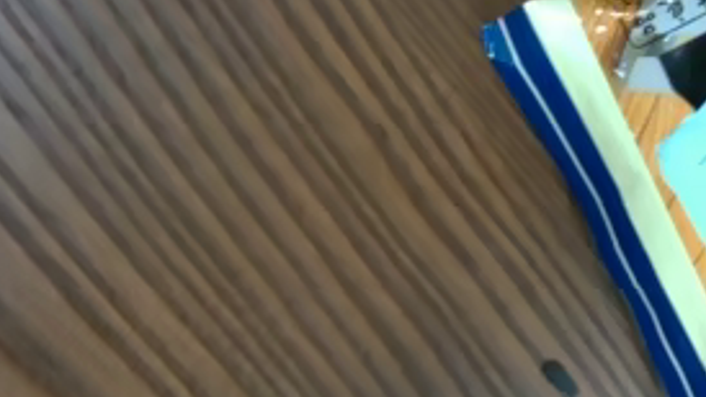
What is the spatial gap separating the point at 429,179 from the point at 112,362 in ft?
0.300

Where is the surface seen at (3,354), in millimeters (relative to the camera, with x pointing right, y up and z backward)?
(-84, -39, -214)

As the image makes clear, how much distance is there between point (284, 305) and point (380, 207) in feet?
0.113

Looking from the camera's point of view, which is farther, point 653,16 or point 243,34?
point 243,34

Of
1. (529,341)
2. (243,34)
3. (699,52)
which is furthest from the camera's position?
(529,341)

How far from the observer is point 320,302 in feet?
0.686

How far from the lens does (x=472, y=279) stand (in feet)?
0.677

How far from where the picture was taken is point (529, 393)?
0.216 metres

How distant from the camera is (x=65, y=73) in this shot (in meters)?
0.193

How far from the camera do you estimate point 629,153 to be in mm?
173

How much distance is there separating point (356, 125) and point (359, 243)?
0.029m

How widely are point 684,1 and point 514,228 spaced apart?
0.066 meters

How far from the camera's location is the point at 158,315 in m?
0.211

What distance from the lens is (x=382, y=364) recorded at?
8.42 inches

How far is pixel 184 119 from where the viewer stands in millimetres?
195

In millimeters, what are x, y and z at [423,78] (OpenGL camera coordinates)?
(17, 27, -192)

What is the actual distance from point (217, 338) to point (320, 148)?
5.6cm

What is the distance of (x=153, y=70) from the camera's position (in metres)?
0.192

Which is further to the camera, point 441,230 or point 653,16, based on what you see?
point 441,230

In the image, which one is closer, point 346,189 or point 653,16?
point 653,16

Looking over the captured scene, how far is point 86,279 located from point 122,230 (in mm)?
16

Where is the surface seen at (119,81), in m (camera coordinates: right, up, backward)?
(-0.050, 0.025, -0.193)

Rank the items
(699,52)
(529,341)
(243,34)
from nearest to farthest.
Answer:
(699,52) → (243,34) → (529,341)
